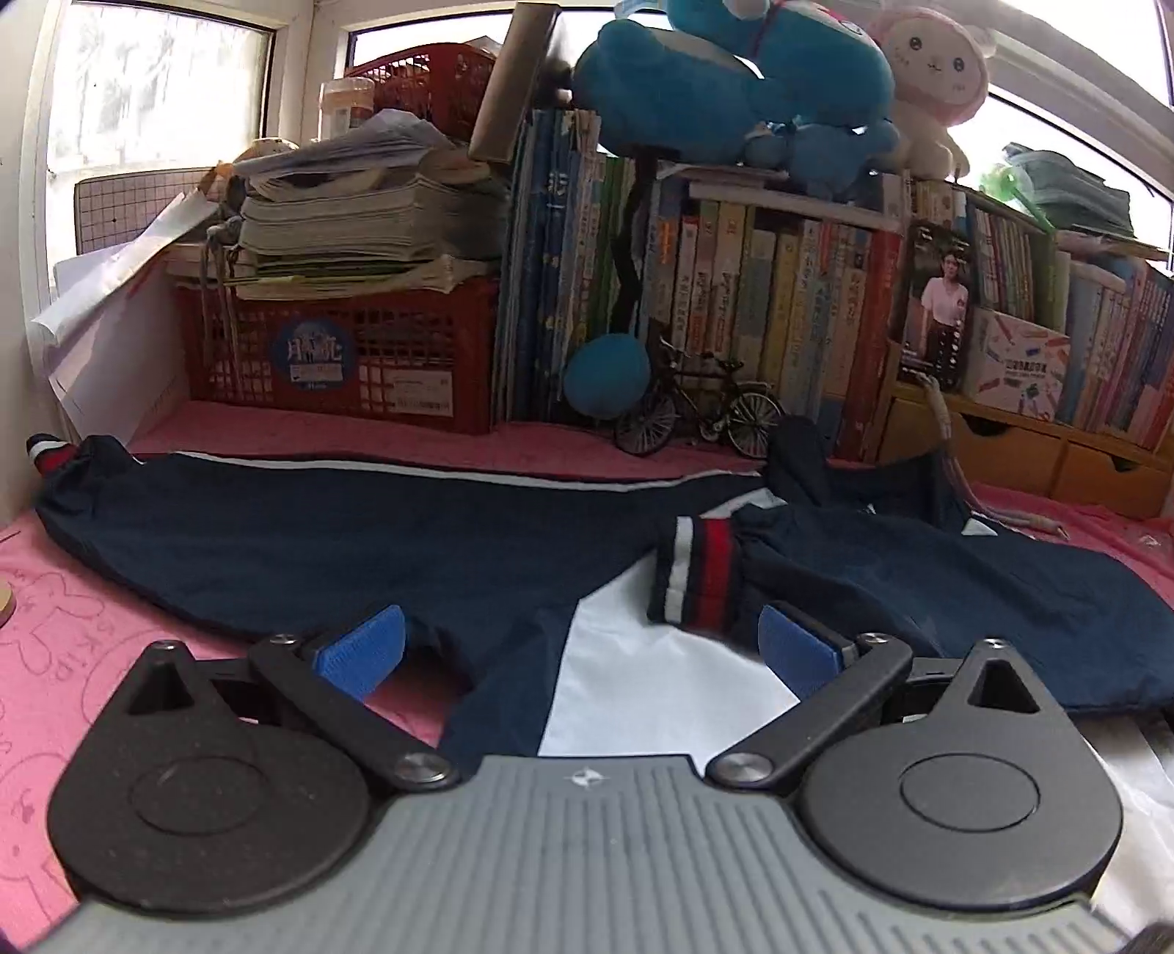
[request] Suppose a cable pulls the model bicycle and the striped cuff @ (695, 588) toward the lens at the same speed. Does the striped cuff arrive first?
[reply] Yes
[request] Sliding a ruler held flat across the picture from its bottom edge upward, which of the blue ball or the striped cuff does the ruler reach first?
[reply] The striped cuff
[request] After applying np.flipud to the image, which would appear higher, the striped cuff or the model bicycle?
[reply] The striped cuff
